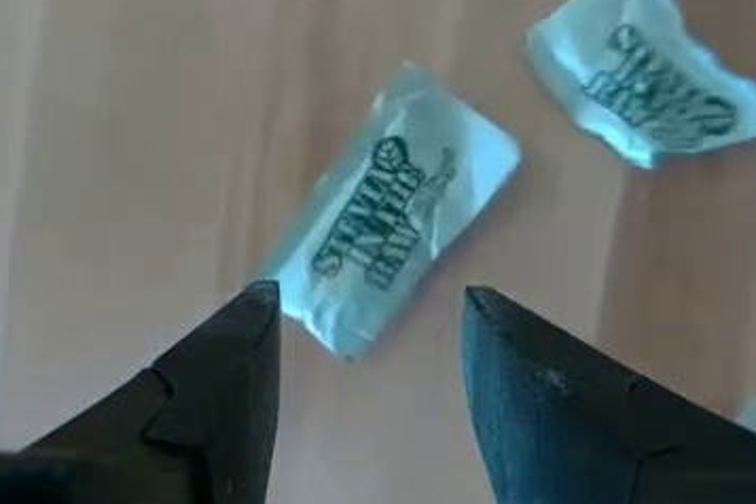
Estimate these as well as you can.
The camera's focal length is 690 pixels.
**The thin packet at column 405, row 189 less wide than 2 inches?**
Yes

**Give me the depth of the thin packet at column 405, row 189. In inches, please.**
Roughly 5.9 inches from the viewpoint.

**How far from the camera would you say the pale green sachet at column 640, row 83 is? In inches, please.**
Somewhere near 5.8 inches.

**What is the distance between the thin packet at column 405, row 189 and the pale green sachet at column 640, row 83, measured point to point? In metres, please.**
I get 0.055 metres.

